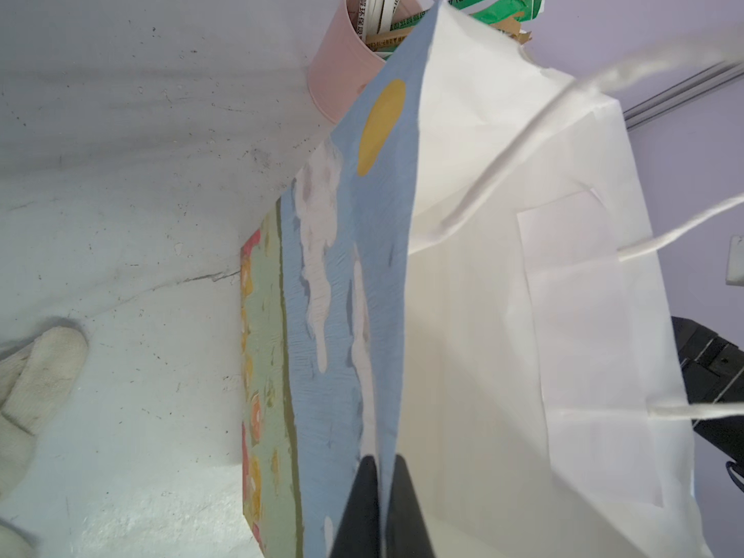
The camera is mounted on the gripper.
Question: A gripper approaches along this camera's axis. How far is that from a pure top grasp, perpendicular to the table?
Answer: around 28 deg

